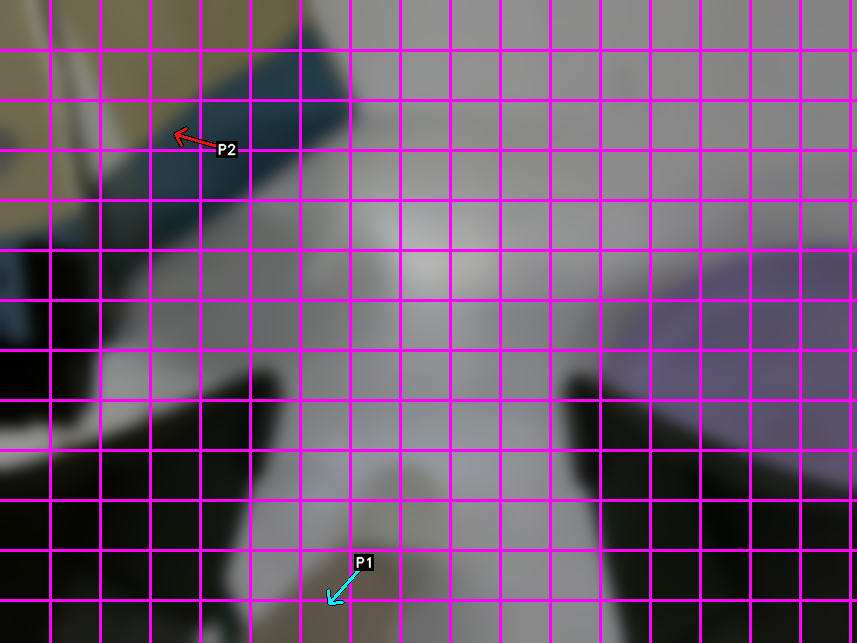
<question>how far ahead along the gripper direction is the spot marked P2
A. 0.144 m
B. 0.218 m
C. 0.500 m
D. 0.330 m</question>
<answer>B</answer>
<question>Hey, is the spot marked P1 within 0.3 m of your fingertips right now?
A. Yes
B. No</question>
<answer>A</answer>
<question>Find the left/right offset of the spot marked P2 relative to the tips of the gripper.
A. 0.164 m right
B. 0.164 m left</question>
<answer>B</answer>
